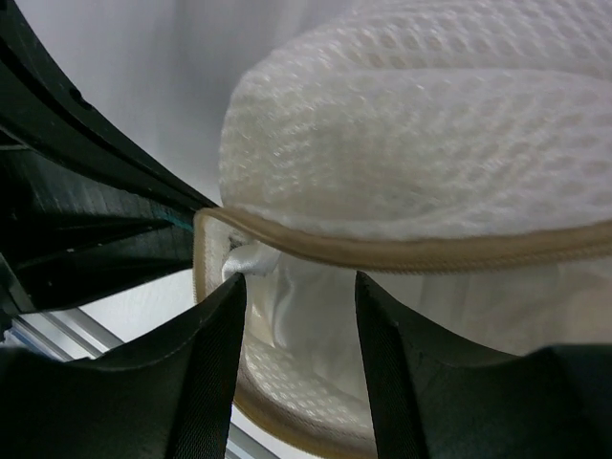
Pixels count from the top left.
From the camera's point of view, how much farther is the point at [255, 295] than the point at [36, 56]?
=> The point at [255, 295] is farther by 4.1 centimetres.
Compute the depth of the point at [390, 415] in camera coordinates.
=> Approximately 8.9 centimetres.
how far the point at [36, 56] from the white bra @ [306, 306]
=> Approximately 12.4 centimetres.
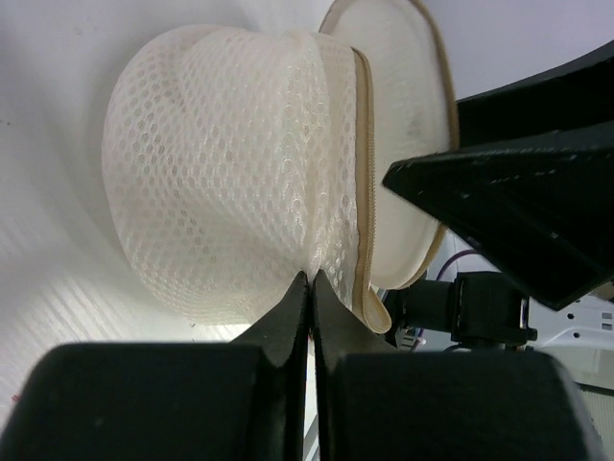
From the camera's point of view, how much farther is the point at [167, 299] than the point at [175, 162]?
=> The point at [167, 299] is farther by 2.7 centimetres.
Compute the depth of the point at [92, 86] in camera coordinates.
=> Approximately 15.4 centimetres.
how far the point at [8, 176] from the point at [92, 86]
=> Approximately 4.9 centimetres.
